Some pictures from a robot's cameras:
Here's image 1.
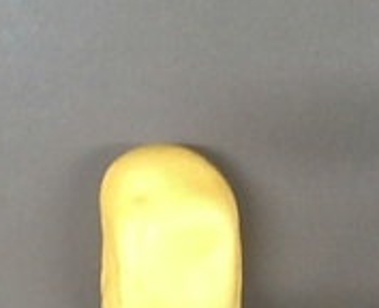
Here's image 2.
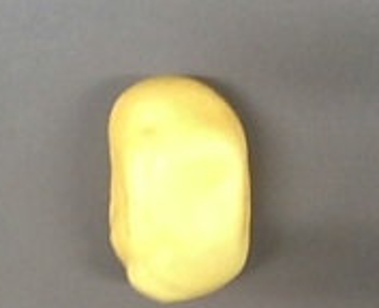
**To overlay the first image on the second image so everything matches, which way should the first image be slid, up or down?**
up

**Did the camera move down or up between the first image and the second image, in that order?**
down

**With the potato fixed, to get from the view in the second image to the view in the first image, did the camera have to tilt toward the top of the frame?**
yes

